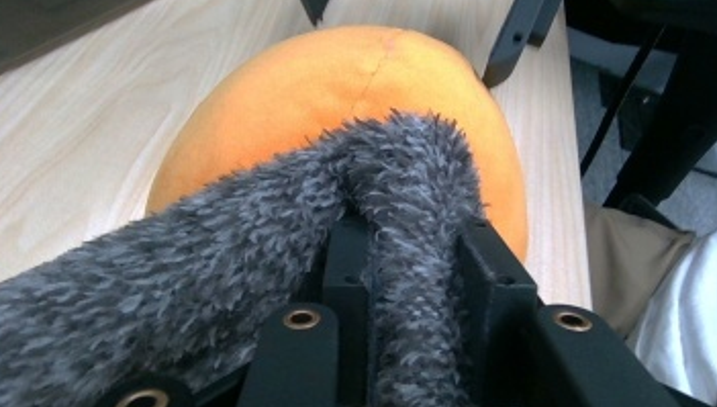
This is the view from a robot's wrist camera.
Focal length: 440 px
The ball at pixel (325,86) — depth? ~11.2 centimetres
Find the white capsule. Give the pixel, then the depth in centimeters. not in view
